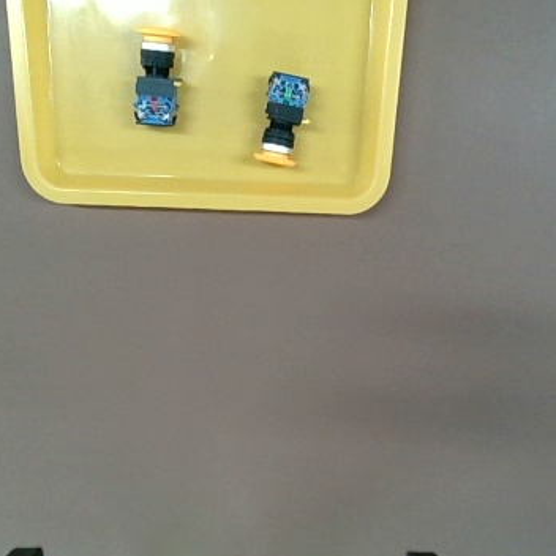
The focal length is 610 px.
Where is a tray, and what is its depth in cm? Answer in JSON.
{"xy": [319, 19], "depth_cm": 53.8}
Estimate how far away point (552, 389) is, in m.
0.648
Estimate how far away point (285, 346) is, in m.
0.633
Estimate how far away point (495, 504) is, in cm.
69.3
